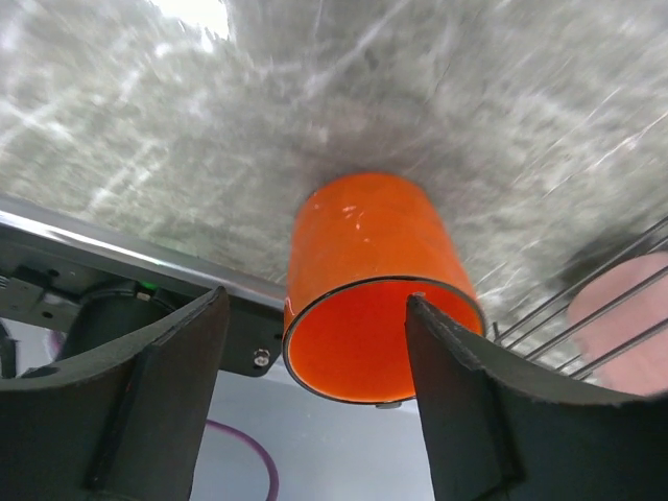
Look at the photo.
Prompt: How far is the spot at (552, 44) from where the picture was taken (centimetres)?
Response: Approximately 17.7 cm.

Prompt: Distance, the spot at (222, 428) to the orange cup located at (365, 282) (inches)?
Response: ~11.3 in

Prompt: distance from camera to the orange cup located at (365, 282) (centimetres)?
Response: Close to 14.9 cm.

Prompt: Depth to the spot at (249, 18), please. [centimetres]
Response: About 16.5 cm from the camera.

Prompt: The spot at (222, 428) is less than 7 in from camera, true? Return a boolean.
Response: False

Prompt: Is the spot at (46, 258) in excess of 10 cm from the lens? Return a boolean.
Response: True

